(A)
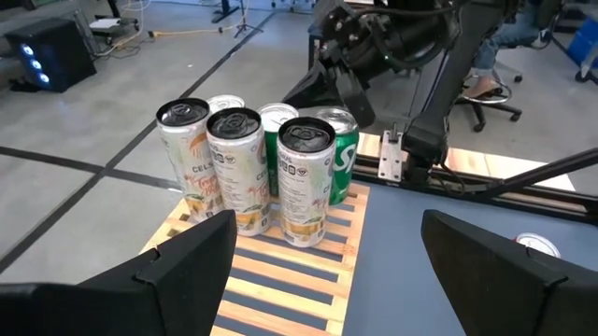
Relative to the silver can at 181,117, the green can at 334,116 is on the right in the image.
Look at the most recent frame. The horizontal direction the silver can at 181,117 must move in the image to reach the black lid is right.
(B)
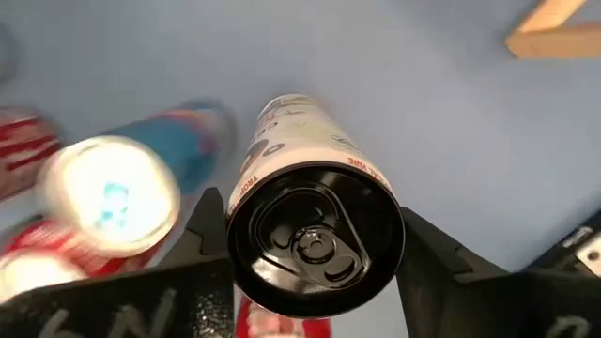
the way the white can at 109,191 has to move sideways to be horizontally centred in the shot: right.
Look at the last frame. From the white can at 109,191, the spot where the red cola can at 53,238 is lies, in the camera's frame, 5 centimeters left, 3 centimeters down and 3 centimeters forward.
